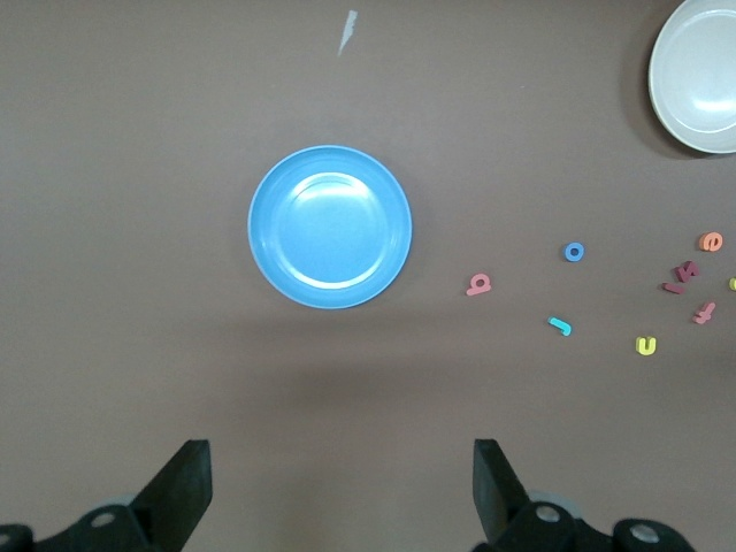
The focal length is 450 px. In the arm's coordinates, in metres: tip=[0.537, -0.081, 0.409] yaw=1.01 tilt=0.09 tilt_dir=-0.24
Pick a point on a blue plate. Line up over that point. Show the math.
Blue plate: at (330, 215)
Going straight down, the gripper lands at: (353, 273)
Error right in the image ≈ -0.027 m
Error up in the image ≈ 0.074 m
Image right, in the arm's axes = (cos(yaw), sin(yaw)) = (cos(1.01), sin(1.01)) = (0.532, 0.847)
Image up, in the arm's axes = (-sin(yaw), cos(yaw)) = (-0.847, 0.532)
Move = error right × image right + error up × image up = -0.027 × (0.532, 0.847) + 0.074 × (-0.847, 0.532) = (-0.077, 0.016) m
Goal = tip + move = (0.537, -0.081) + (-0.077, 0.016) = (0.460, -0.065) m
Length of the move = √((-0.077)² + 0.016²) = 0.079 m
Lined up to begin with (within 0.02 m)? 0.079 ≥ 0.02, so no
